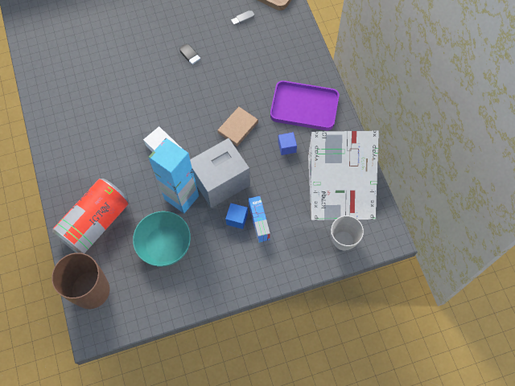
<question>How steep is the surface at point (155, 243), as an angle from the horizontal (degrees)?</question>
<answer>0</answer>
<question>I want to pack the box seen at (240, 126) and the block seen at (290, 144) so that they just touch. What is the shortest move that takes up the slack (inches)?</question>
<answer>2.1</answer>
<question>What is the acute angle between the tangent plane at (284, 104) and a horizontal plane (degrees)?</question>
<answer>0</answer>
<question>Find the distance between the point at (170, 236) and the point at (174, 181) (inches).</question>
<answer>5.7</answer>
